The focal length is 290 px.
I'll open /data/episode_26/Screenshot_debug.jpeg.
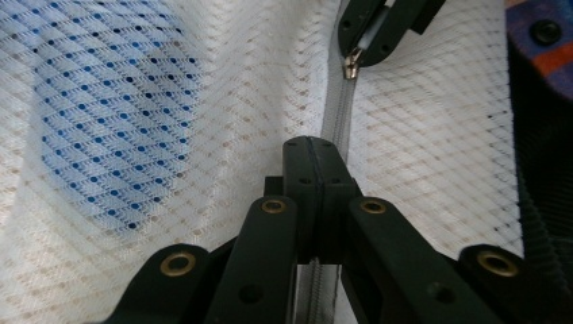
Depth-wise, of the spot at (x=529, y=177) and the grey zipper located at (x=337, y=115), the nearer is the grey zipper located at (x=337, y=115).
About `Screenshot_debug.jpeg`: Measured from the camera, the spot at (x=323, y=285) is 4 inches away.
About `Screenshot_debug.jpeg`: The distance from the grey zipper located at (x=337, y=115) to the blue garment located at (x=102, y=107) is 3 inches.
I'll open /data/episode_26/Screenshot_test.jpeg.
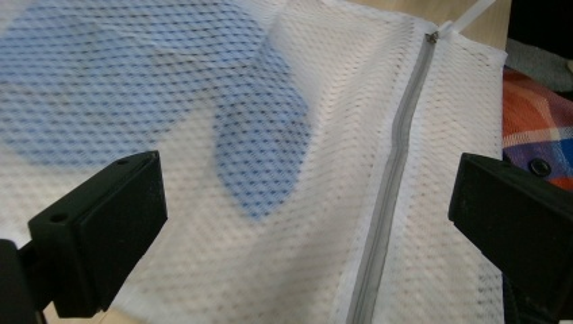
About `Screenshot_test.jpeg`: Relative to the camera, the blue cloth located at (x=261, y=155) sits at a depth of 7 inches.
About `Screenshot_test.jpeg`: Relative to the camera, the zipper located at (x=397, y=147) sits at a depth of 8 inches.
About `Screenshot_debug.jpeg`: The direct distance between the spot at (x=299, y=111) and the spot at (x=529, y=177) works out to 5 inches.
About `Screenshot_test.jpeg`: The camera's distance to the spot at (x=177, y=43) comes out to 7 inches.
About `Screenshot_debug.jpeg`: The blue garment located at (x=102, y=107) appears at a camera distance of 4 inches.
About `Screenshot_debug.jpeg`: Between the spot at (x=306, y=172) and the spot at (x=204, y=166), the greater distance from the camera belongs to the spot at (x=204, y=166).
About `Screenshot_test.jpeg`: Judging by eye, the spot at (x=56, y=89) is 7 inches from the camera.
